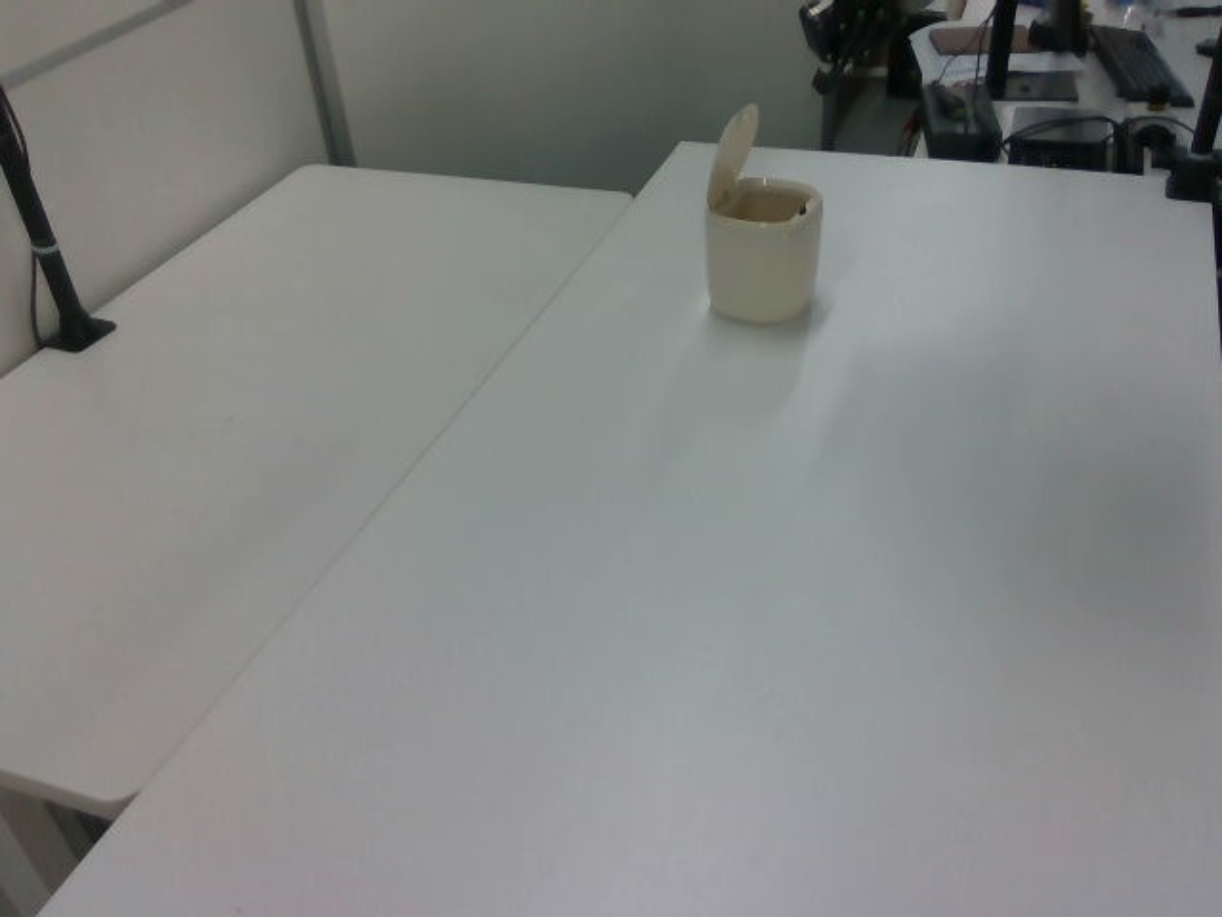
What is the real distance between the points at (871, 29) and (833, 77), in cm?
6.1
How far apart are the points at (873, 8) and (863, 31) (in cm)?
2.4
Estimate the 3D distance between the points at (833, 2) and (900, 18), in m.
0.09
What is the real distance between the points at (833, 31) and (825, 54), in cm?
2.7
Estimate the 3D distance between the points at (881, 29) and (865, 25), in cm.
3.5
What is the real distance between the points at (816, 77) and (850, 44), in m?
0.06
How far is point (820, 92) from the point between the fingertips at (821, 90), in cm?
0.9
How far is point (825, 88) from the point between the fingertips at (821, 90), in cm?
1.6
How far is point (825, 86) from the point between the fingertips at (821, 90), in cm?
1.7
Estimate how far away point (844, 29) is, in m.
1.15
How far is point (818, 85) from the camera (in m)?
1.21
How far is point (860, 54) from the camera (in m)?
1.20
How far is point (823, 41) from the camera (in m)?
1.15
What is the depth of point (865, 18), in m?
1.15
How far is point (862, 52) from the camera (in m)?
1.19
